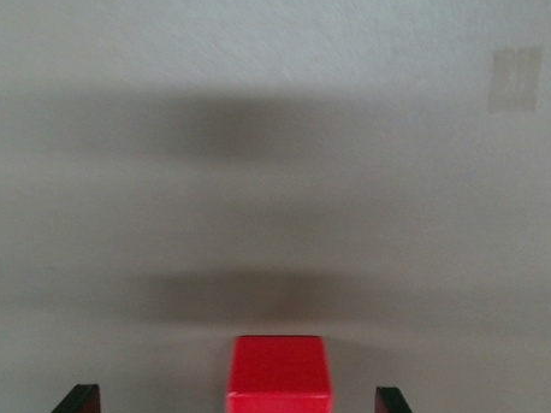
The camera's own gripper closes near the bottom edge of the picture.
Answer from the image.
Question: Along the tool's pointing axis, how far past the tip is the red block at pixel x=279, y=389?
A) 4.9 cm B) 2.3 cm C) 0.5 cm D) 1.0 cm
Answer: A

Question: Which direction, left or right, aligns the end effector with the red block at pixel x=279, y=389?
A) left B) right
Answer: B

